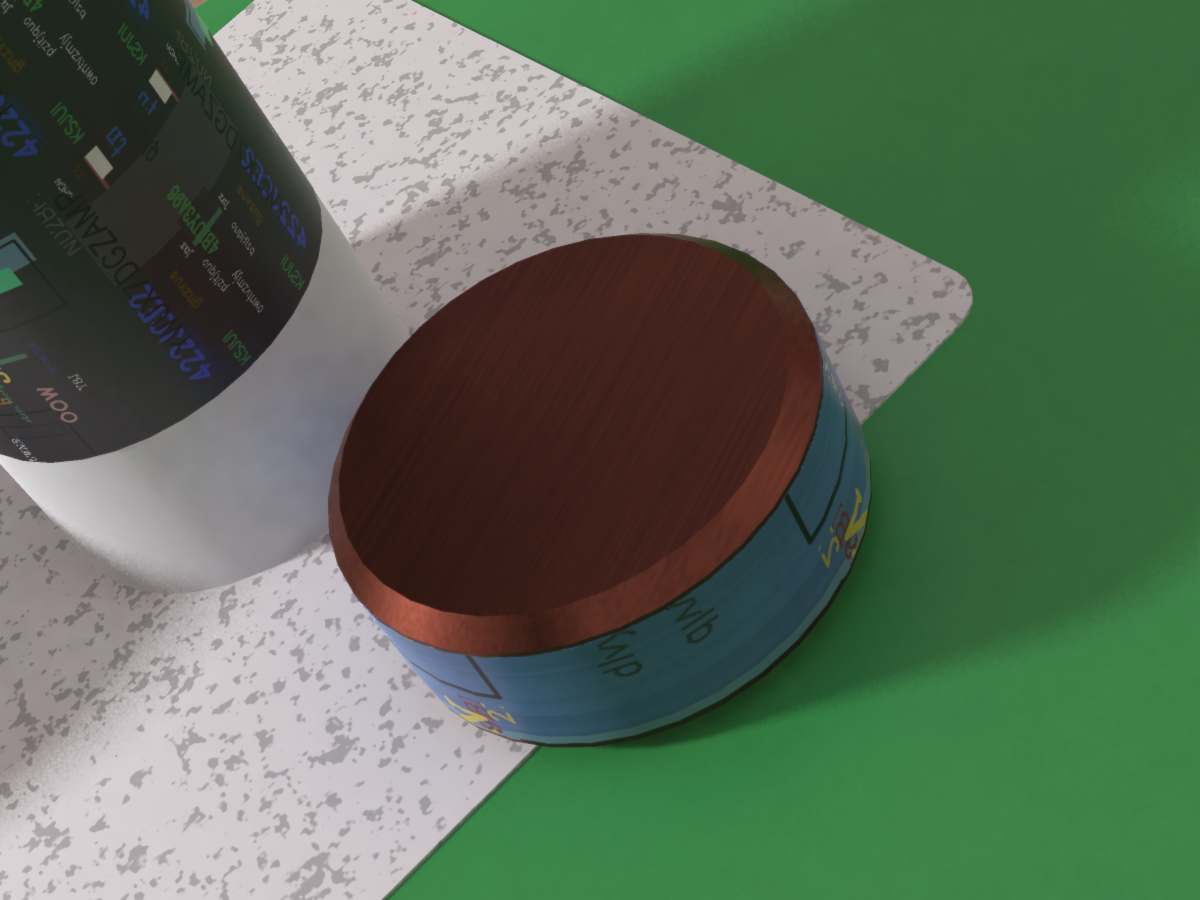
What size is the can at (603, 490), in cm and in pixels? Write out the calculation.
True size ≈ 8.2 cm
Edges: (366, 609), (836, 375)
Apparent size = √((836 − 366)² + (609 − 375)²) = 525 px
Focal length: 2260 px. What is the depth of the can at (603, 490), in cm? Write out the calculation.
Depth = focal length × true size ÷ apparent size = 2260 × 8.2 ÷ 525 = 35.3 cm
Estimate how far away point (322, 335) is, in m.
0.398
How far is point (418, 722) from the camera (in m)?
0.376
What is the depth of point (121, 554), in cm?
41.2
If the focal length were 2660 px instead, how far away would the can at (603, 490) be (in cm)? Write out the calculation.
Depth = focal length × true size ÷ apparent size = 2660 × 8.2 ÷ 525 = 41.5 cm
